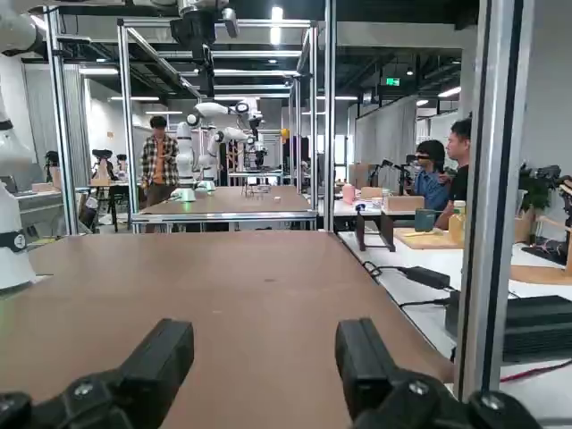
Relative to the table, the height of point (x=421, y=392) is 26.4 cm.
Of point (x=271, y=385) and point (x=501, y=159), point (x=501, y=159) is higher.
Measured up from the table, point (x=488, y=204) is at 27.5 cm.
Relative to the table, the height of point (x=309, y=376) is 0.0 cm.
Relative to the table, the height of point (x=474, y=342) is 10.0 cm.
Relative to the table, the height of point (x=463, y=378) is 4.0 cm.
